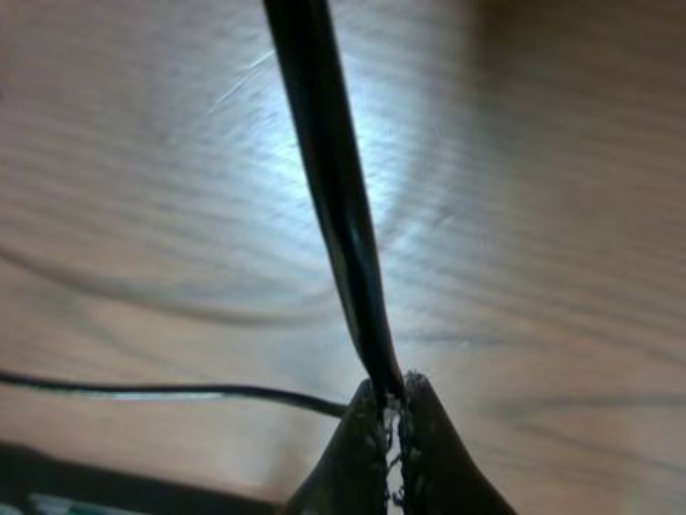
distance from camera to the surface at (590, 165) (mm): 117
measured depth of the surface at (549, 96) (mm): 108
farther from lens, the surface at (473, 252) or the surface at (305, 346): surface at (305, 346)
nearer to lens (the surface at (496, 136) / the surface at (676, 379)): surface at (496, 136)
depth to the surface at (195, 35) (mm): 115
